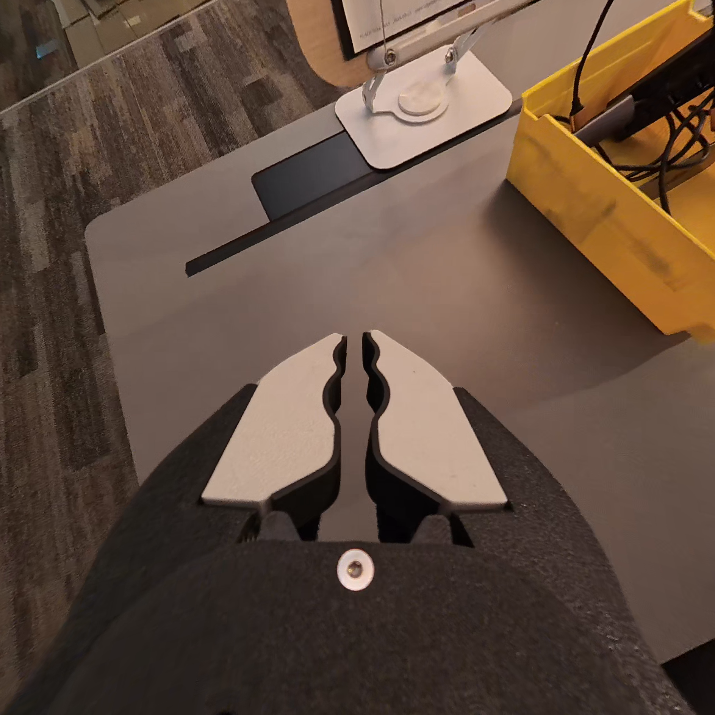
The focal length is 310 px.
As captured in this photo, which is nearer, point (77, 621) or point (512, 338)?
point (77, 621)

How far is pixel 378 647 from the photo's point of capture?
0.042 meters

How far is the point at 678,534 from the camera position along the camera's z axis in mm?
276

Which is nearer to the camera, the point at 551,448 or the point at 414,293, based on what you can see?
the point at 551,448

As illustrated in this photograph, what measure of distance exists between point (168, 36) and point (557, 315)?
2726 mm

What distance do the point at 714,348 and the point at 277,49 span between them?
7.395ft

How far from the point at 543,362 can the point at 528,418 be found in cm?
6.5

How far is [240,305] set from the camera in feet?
1.328

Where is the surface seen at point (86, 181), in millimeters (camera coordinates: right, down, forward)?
(-1399, -907, 1581)

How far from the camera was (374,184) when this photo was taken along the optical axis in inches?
16.83

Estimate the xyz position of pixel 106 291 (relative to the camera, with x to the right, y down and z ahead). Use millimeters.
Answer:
(-360, -94, 441)

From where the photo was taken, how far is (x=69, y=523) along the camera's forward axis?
1.108 meters

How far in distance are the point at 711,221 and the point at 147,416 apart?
2.315 ft

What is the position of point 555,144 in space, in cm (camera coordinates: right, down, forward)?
(20.0, -21.5, 30.6)

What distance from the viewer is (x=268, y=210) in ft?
1.447

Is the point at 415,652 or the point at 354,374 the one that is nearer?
the point at 415,652

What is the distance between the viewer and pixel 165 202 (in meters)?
0.471

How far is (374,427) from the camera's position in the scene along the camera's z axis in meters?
0.080

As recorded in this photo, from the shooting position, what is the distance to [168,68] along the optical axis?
1730mm

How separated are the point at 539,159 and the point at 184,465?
432 millimetres

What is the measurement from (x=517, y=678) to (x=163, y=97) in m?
2.437

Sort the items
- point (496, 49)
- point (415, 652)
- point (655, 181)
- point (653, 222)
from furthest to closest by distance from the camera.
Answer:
1. point (496, 49)
2. point (655, 181)
3. point (653, 222)
4. point (415, 652)

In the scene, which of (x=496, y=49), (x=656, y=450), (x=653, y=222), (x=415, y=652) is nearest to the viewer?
(x=415, y=652)
